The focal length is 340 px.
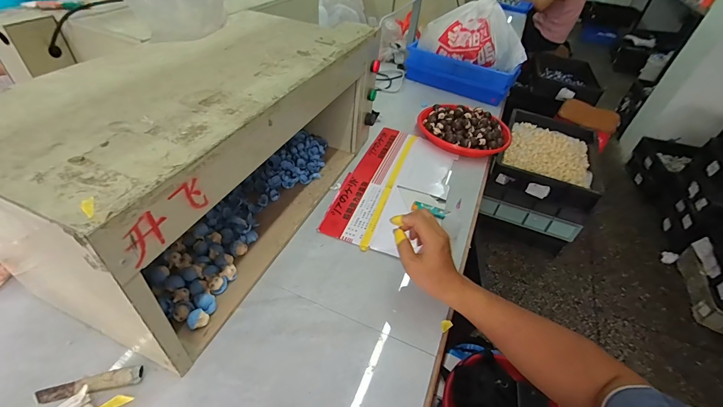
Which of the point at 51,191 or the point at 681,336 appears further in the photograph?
the point at 681,336

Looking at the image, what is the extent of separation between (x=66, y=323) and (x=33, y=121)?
0.291 meters

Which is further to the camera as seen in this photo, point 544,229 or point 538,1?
point 538,1

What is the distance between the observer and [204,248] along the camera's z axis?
1.860ft

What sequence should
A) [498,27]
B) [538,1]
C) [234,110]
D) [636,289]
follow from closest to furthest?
[234,110]
[498,27]
[636,289]
[538,1]

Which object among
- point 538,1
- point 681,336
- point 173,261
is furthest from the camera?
point 538,1

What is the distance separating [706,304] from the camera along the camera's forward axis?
135.3cm

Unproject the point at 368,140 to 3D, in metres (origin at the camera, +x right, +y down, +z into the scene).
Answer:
(0.019, -0.162, 0.873)

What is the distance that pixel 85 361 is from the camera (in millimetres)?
451

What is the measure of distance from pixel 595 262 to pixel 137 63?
184.4cm

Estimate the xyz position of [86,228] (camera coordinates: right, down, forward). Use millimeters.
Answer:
(-217, 20, 266)

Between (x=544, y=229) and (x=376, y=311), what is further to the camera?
(x=544, y=229)

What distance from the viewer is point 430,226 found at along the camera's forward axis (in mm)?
495

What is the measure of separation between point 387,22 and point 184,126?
1.087m

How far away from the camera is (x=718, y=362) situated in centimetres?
123.7

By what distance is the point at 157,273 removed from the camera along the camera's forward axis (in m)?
0.500

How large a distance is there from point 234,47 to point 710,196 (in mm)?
1944

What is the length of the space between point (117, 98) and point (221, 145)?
0.530ft

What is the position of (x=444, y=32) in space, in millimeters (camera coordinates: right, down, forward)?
(263, -539, 1062)

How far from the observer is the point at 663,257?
1597 millimetres

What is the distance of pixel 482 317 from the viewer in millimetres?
487

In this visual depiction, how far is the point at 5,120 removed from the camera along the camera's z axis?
36.3 centimetres

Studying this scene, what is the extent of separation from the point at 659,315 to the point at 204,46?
183.9cm
